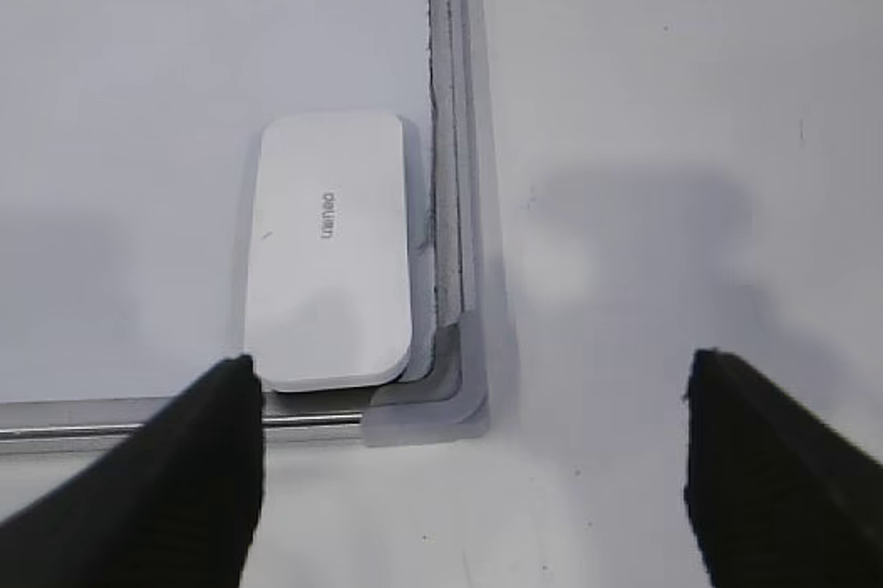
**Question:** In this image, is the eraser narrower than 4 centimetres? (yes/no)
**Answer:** No.

